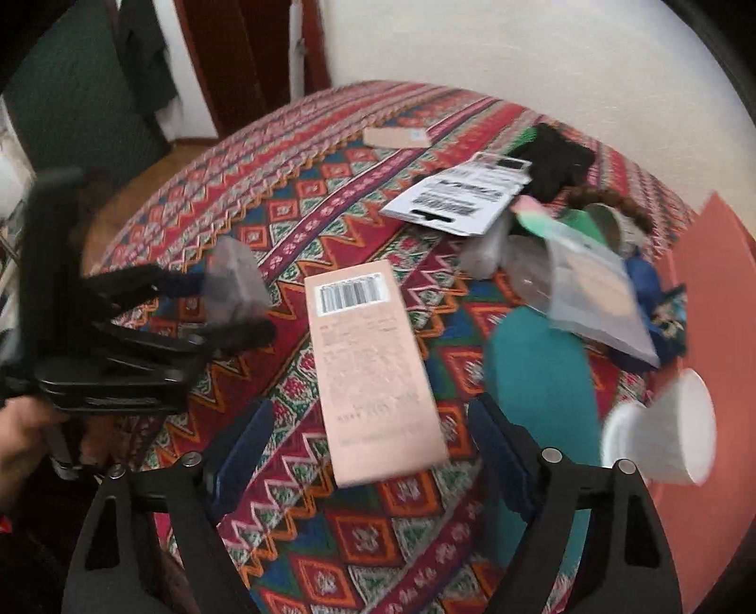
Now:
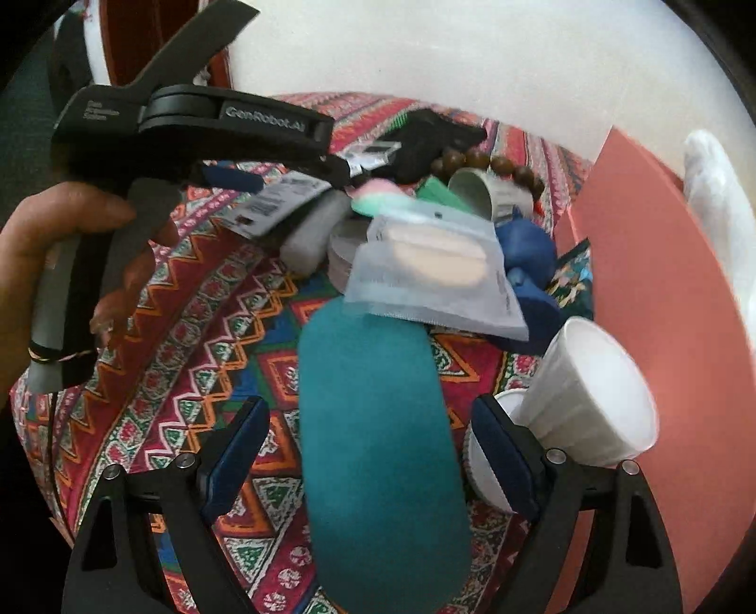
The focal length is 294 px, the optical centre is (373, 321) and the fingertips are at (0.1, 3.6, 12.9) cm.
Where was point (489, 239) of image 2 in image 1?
[624, 275]
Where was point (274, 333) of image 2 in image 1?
[452, 329]
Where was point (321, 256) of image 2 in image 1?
[497, 265]
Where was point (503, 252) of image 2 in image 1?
[635, 289]
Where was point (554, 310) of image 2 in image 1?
[665, 343]
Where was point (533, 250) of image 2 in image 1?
[650, 289]
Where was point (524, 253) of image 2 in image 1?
[644, 290]
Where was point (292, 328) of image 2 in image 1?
[468, 327]
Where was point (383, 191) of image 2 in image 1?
[536, 210]
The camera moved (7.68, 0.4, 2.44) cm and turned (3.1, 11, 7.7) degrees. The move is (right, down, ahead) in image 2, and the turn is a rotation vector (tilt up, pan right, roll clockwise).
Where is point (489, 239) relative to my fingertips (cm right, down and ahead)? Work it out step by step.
Match in image 1: (624, 275)
Lens distortion: too large to triangulate
Depth by eye ≈ 17.3 cm
Right of the camera ≈ 7.5 cm
Down from the camera ≈ -5.3 cm
Offset = (right, down, depth) − fingertips = (7.5, -5.3, 17.3) − (0.1, 3.6, 12.9) = (7.4, -8.9, 4.4) cm
Between the fingers? no
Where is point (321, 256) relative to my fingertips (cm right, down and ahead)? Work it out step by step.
Match in image 1: (497, 265)
Lens distortion: too large to triangulate
Depth by eye ≈ 19.0 cm
Right of the camera = (x − centre x) × depth ÷ focal length = (321 − 373) × 19.0 ÷ 294 = -3.4 cm
Down from the camera = (y − centre y) × depth ÷ focal length = (256 − 321) × 19.0 ÷ 294 = -4.2 cm
Offset = (right, down, depth) − fingertips = (-3.4, -4.2, 19.0) − (0.1, 3.6, 12.9) = (-3.5, -7.8, 6.1) cm
Between the fingers? no
